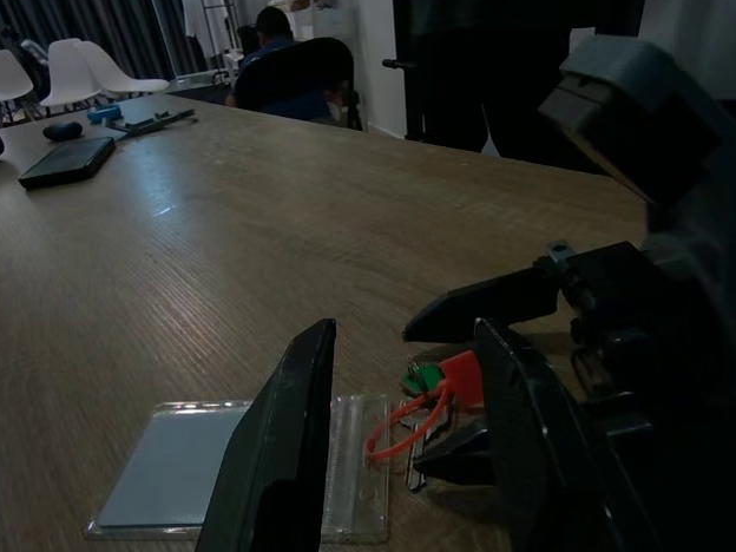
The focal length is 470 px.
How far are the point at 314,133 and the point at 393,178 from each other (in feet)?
0.744

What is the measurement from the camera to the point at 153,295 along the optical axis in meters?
0.319

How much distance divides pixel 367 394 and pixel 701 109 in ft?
0.531

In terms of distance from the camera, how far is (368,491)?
6.97 inches

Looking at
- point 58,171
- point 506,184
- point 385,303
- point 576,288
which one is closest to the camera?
point 576,288

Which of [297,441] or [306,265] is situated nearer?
[297,441]

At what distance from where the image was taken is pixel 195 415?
0.218 metres

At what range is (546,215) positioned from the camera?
0.359 meters

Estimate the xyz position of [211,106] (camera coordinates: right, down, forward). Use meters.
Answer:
(-0.283, -0.307, 0.862)

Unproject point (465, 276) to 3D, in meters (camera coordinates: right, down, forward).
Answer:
(0.060, 0.000, 0.298)

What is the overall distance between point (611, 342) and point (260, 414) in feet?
0.423

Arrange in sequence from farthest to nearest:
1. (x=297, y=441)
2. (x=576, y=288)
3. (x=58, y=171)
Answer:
1. (x=58, y=171)
2. (x=576, y=288)
3. (x=297, y=441)

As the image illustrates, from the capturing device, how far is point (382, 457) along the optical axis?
0.189 meters

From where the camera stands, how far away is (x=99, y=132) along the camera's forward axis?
0.783 meters

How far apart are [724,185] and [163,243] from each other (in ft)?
1.220

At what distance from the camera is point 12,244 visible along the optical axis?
1.409 ft

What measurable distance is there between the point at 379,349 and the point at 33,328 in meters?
0.224

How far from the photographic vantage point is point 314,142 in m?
0.610

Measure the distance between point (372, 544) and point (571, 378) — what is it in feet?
0.374

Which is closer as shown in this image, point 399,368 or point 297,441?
point 297,441

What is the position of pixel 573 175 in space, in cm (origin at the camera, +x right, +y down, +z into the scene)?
(18.4, -9.1, 42.6)

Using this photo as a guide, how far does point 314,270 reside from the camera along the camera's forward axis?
1.063 ft

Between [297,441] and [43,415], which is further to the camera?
[43,415]
